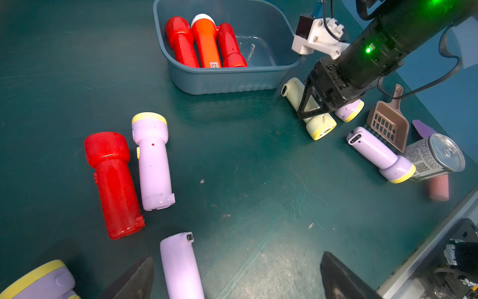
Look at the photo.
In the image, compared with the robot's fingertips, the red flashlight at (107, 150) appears higher.
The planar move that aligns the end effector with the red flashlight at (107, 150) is 15 centimeters left and 1 centimeter up.
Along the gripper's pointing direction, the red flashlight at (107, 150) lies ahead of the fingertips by 11 centimeters.
